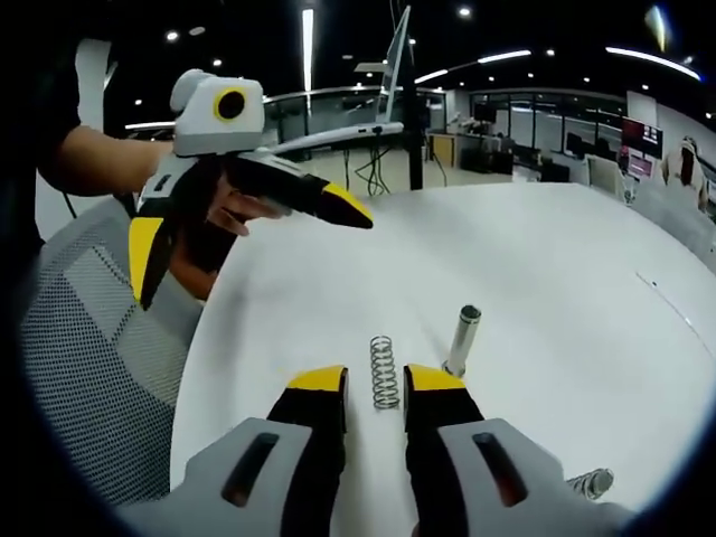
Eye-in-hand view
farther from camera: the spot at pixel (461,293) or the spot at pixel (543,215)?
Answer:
the spot at pixel (543,215)
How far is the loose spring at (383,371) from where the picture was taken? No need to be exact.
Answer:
146 mm
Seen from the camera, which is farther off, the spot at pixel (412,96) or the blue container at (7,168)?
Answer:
not in frame
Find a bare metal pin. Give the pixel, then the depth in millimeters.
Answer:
(460,339), 121 mm
